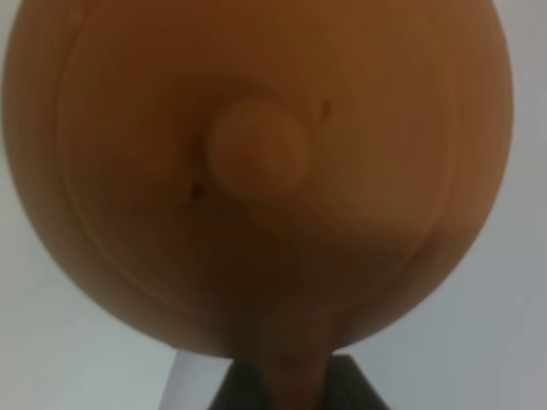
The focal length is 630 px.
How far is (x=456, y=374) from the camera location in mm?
335

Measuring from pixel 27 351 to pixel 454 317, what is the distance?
0.206 meters

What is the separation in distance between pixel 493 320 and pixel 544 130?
9.7cm

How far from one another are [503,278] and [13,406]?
0.238 m

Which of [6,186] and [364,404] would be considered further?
[6,186]

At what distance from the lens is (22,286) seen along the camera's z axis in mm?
244

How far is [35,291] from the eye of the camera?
25.3 centimetres

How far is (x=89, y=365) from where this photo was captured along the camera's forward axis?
13.23 inches

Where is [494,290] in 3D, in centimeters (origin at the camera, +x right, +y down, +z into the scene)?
(10.8, 4.2, 31.3)

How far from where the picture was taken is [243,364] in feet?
0.366

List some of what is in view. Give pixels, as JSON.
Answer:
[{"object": "brown teapot", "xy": [253, 159]}]

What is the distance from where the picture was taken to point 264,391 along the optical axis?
0.101 metres

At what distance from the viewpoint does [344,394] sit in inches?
3.86

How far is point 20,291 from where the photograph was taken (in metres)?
0.244

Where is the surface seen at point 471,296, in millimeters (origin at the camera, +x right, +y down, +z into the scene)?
(99, 46, 320)

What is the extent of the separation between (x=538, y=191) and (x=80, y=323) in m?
0.221

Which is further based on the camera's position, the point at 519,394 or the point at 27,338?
the point at 519,394
